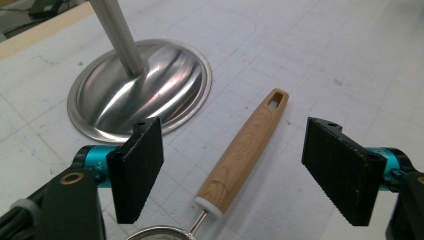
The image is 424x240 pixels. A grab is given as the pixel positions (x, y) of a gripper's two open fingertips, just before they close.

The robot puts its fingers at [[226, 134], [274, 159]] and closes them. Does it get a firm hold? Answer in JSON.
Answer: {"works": true}

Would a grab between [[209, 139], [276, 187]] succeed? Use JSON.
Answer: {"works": true}

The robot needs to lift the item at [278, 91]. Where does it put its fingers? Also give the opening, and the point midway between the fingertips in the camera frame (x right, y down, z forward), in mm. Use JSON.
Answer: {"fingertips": [[221, 137], [274, 164]], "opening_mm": 46, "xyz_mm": [27, 23, 169]}

